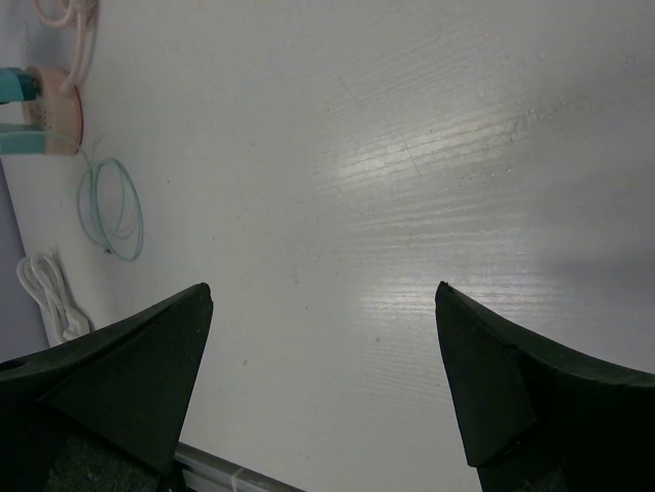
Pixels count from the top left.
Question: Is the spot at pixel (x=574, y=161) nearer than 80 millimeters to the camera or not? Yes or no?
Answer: no

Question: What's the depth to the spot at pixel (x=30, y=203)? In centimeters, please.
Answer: About 62.6 centimeters.

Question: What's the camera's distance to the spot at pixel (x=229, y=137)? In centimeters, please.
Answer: Estimated at 31.0 centimeters.

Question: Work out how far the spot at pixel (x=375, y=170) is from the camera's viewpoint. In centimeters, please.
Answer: Looks like 23.6 centimeters.

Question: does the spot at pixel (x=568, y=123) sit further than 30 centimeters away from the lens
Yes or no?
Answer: no

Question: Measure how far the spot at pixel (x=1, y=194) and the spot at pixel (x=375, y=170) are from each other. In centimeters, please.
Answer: Roughly 74.4 centimeters.

